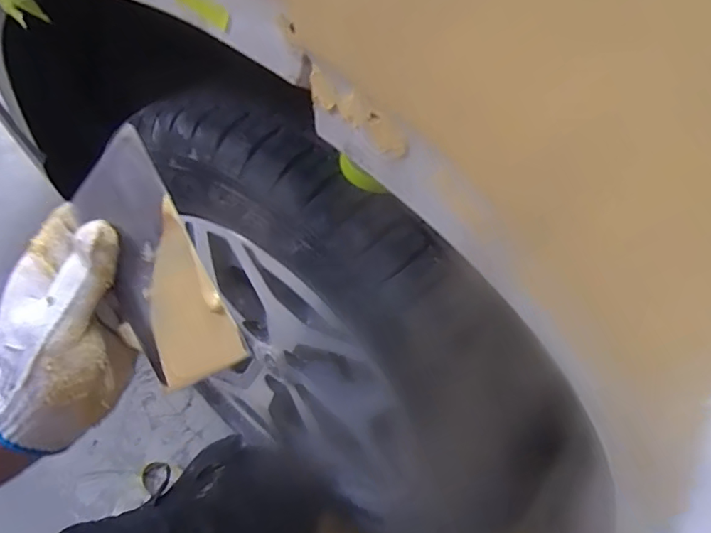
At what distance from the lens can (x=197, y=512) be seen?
2.136 feet

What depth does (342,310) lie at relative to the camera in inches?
18.26

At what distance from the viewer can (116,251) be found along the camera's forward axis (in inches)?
12.06

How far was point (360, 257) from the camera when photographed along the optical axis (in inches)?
16.87

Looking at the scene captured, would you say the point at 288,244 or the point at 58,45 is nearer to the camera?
the point at 288,244

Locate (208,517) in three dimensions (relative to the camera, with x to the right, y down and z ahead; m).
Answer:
(-0.182, 0.311, 0.655)

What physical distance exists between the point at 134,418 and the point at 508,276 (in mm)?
914

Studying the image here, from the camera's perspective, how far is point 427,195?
0.939 ft

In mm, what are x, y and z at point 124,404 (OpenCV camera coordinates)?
(-444, 264, 1016)

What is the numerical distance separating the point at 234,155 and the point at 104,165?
166mm

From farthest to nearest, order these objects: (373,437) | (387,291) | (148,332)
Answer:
(373,437)
(387,291)
(148,332)

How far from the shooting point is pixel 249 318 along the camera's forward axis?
66.6cm

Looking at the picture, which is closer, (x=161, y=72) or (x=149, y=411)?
(x=161, y=72)

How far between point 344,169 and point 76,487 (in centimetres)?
83.1

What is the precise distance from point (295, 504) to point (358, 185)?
483 mm

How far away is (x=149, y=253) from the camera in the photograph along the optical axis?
0.990 ft

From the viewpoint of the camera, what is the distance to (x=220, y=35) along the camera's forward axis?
1.133 ft

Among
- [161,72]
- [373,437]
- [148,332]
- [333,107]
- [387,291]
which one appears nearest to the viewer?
[333,107]

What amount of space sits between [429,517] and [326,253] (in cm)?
39.0

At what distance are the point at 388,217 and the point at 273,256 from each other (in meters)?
0.126

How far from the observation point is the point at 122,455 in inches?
37.74

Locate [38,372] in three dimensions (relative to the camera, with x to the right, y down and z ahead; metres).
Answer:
(-0.178, 0.059, 0.296)

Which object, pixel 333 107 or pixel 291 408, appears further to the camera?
pixel 291 408
